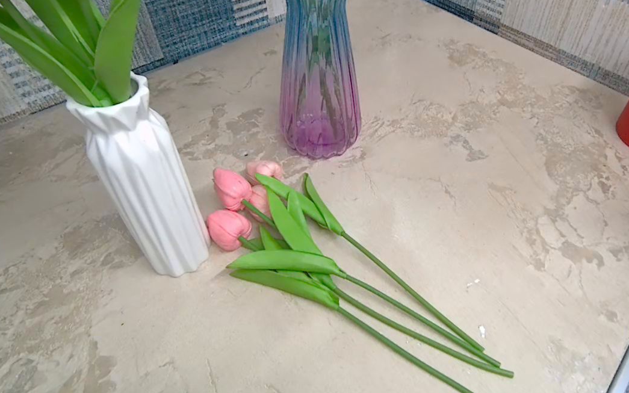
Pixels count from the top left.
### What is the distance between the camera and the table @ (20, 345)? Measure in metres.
0.400 metres

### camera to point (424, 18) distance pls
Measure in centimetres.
79.9 centimetres

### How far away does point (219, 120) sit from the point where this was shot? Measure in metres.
0.596 metres

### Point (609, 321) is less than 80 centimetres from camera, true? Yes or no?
Yes

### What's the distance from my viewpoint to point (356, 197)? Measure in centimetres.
48.6 centimetres

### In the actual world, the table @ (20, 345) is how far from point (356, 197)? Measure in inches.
13.0 inches

